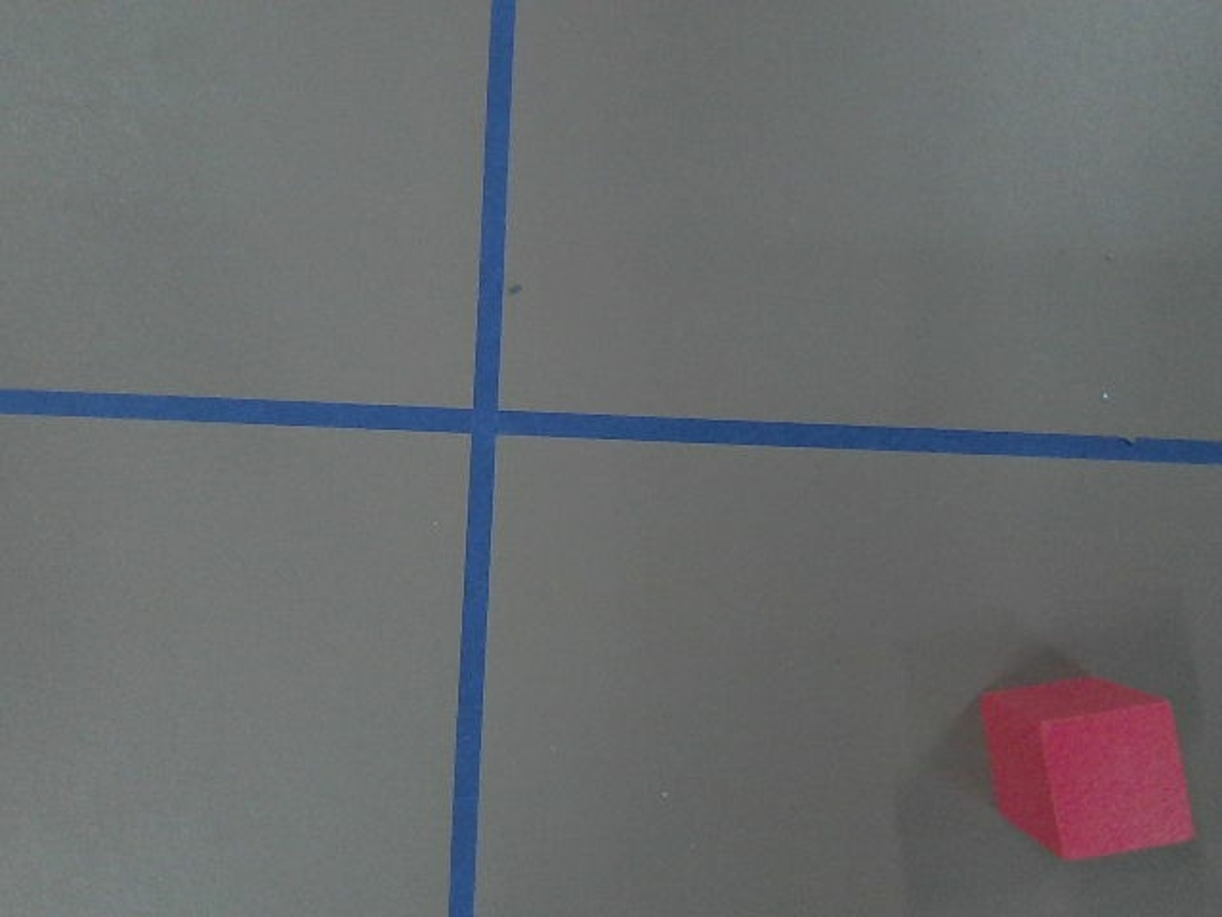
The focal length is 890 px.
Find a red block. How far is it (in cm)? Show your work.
Location: (1083, 749)
Edge pixels: (993, 782), (1178, 751)
Span in the image = √((1178 - 993)² + (782 - 751)²) = 188 px
Actual span ≈ 6.9 cm
Distance from the camera = focal length · actual span / span in the image = 890 · 6.9 / 188 = 32.7 cm
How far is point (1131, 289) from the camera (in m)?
0.37
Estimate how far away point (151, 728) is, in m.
0.35
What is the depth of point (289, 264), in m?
0.36
